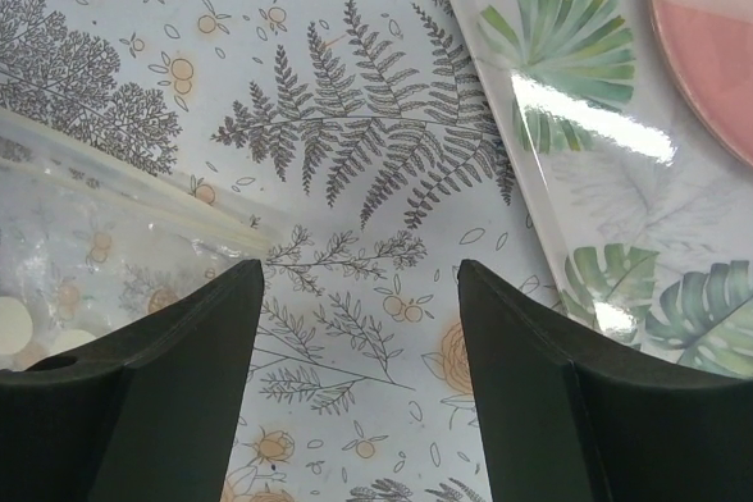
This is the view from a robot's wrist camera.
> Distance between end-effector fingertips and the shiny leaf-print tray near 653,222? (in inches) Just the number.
5.6
